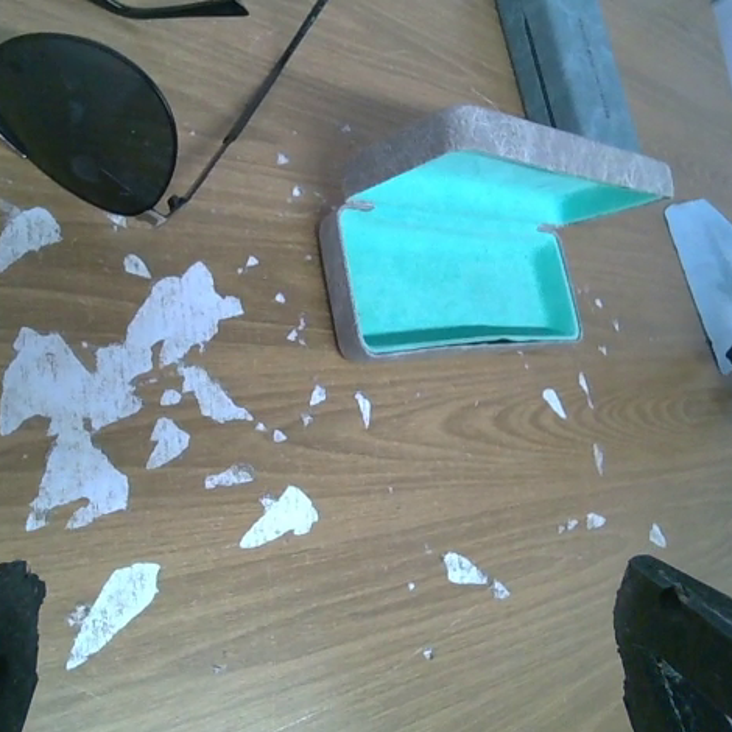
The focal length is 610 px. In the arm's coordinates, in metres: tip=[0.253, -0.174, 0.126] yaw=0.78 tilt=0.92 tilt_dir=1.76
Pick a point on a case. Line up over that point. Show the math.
Case: at (441, 245)
Spot straight below the gripper: (105, 578)
Error right in the image ≈ 0.150 m
Error up in the image ≈ 0.154 m
Image right, in the arm's axes = (cos(yaw), sin(yaw)) = (cos(0.78), sin(0.78)) = (0.711, 0.703)
Image up, in the arm's axes = (-sin(yaw), cos(yaw)) = (-0.703, 0.711)
Move = error right * image right + error up * image up = 0.150 * (0.711, 0.703) + 0.154 * (-0.703, 0.711) = (-0.002, 0.215) m
New position = tip + move = (0.253, -0.174) + (-0.002, 0.215) = (0.251, 0.041) m
Distance to move = sqrt((-0.002)^2 + 0.215^2) = 0.215 m
Lined up already (within 0.02 m)? 0.215 >= 0.02, so no
